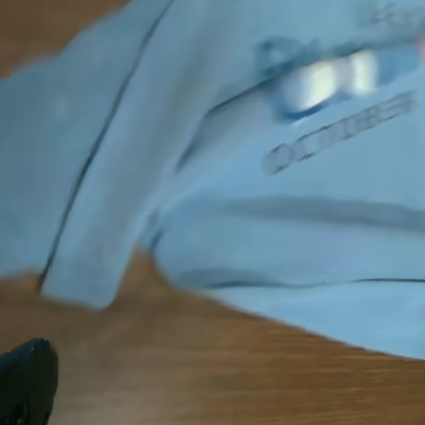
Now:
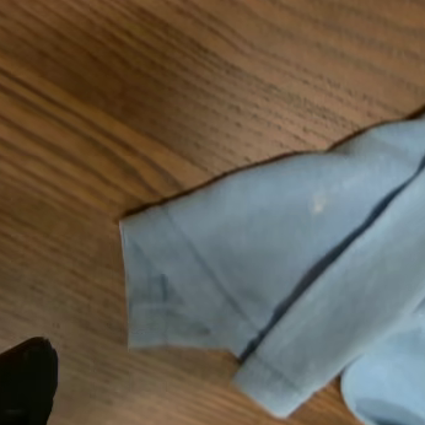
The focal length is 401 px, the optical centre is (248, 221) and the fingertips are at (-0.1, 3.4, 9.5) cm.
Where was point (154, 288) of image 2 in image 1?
out of view
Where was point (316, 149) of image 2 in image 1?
[40, 57]
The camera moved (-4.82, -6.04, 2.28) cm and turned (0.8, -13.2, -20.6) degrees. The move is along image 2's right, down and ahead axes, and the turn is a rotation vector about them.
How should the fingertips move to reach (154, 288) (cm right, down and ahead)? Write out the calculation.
Match in image 1: out of view, so can't triangulate
Estimated depth ≈ 16.3 cm
Right of the camera = (x - centre x) × depth / focal length = (154 - 248) × 16.3 / 401 = -3.8 cm
Down from the camera = (y - centre y) × depth / focal length = (288 - 221) × 16.3 / 401 = 2.7 cm
Offset = (right, down, depth) - fingertips = (-3.8, 2.7, 16.3) - (-0.1, 3.4, 9.5) = (-3.7, -0.7, 6.8) cm
Between the fingers? no
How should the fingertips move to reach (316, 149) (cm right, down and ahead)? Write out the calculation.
Match in image 1: (40, 57)
Lens distortion: small
With the camera's turn undone = (40, 57) rotated by (-0.8, 13.2, 20.6) degrees = (208, 32)
Disparity in y = 32 - 149 = -117 px
Pixels from centre = 32 - 221 = -189 px
Depth = (focal length × move down - pixels from centre × move ahead) / disparity = (401 × (-6.04) - (-189) × 2.28) / (-117) = (-2422.04 - (-430.92)) / (-117) = -1991.12 / (-117) = 17.0 cm
Right of the camera = (x - centre x) × depth / focal length = (316 - 248) × 17.0 / 401 = 2.9 cm
Down from the camera = (y - centre y) × depth / focal length = (149 - 221) × 17.0 / 401 = -3.1 cm
Offset = (right, down, depth) - fingertips = (2.9, -3.1, 17.0) - (-0.1, 3.4, 9.5) = (3.0, -6.5, 7.5) cm
Between the fingers? no
